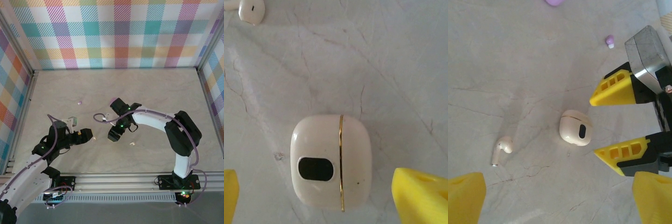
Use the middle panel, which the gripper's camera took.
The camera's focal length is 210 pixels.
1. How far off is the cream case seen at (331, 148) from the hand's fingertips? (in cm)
It measures 2.3 cm.
